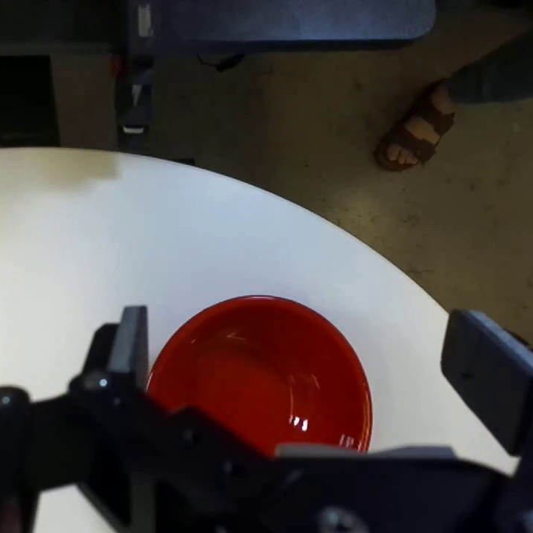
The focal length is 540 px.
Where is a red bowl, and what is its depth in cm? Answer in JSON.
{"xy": [258, 363], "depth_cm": 42.7}
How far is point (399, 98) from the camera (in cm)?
132.2
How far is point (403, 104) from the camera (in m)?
1.324
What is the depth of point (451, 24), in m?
1.357
